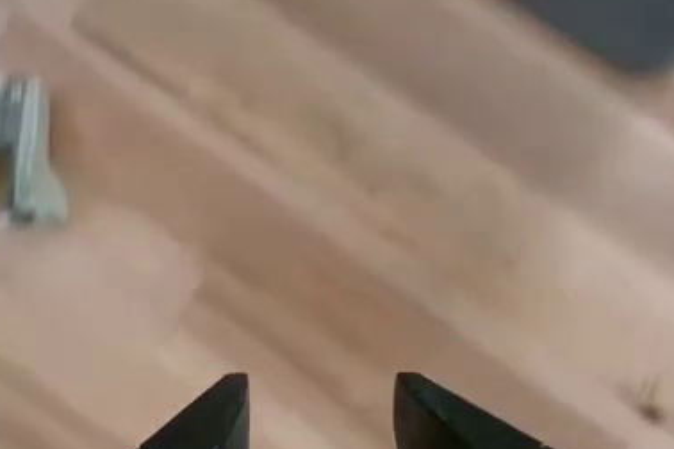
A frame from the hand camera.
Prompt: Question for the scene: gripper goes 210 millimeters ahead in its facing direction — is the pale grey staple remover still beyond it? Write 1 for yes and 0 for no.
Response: 0

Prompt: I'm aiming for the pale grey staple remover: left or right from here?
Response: left

